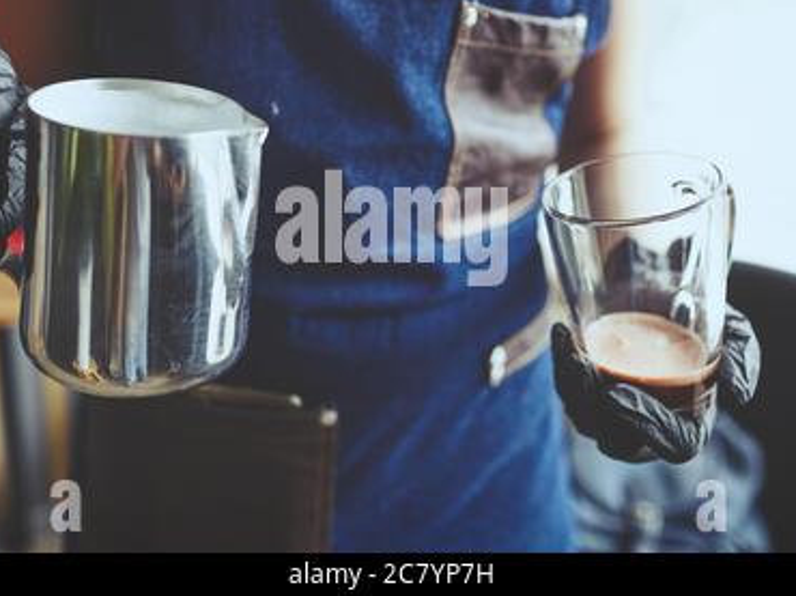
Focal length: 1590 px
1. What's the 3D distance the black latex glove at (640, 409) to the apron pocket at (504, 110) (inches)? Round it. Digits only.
8
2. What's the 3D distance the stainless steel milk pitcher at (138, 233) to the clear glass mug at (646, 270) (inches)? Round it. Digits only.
9
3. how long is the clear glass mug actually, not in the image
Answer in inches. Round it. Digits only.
5
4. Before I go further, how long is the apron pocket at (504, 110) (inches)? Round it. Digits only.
4
